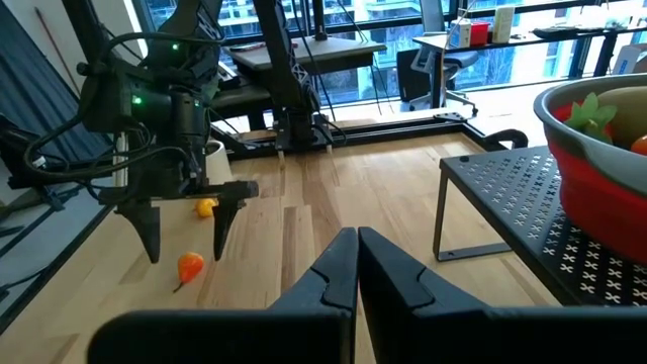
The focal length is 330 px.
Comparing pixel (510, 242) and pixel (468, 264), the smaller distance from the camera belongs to pixel (510, 242).
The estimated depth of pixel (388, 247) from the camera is nine centimetres.
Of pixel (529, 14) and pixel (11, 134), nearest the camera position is pixel (11, 134).
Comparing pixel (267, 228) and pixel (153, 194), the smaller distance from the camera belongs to pixel (153, 194).
